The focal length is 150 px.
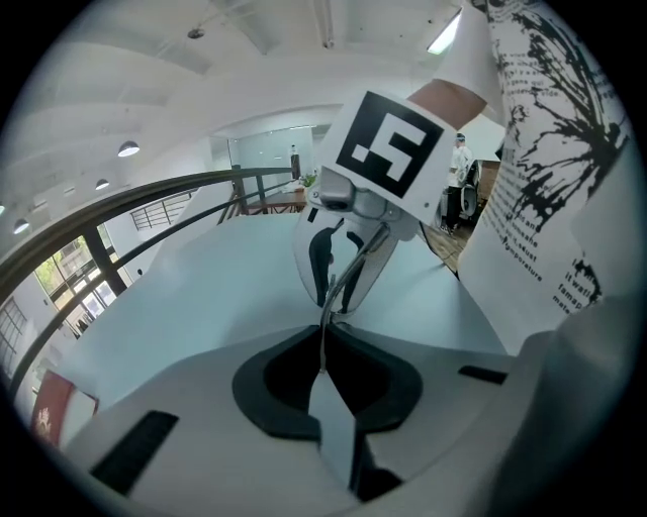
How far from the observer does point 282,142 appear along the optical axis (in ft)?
13.985

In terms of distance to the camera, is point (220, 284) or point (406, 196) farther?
point (220, 284)

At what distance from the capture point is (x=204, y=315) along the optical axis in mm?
213

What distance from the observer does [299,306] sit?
23.3 centimetres

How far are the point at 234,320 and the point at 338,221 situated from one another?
0.215 m

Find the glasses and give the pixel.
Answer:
(350, 273)

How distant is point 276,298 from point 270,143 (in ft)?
18.780

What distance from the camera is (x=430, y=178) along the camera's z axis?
0.313 ft

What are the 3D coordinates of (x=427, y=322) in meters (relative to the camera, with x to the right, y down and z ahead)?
(0.152, 0.099, 0.184)

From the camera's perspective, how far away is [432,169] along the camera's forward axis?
3.63 inches

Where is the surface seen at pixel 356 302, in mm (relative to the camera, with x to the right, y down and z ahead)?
(36, 51, 155)

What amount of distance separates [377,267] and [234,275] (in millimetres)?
308

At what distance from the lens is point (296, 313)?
0.221m

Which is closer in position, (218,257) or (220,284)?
(220,284)

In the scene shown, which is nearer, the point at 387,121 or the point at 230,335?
the point at 387,121

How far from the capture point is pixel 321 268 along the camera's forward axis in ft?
0.555

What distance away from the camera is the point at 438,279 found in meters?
0.259

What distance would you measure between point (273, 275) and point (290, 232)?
232 mm
